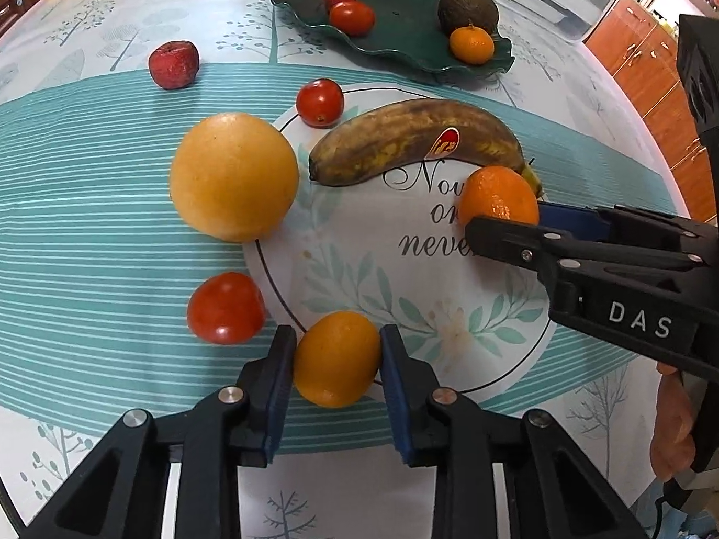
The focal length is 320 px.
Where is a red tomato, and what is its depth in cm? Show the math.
Position in the image: (224, 311)
Edge pixels: (226, 272), (226, 344)
Size in the image = 344 - 272 = 72 px
Real size ≈ 2.6 cm
Distance from the camera = focal length · real size / size in the image = 320 · 2.6 / 72 = 11.6 cm
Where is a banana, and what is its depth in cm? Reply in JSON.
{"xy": [407, 132], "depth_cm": 14.7}
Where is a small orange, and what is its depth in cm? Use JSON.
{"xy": [471, 44], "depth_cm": 20.9}
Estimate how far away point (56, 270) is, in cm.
11.7
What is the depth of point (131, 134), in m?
0.152
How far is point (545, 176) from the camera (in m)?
0.203
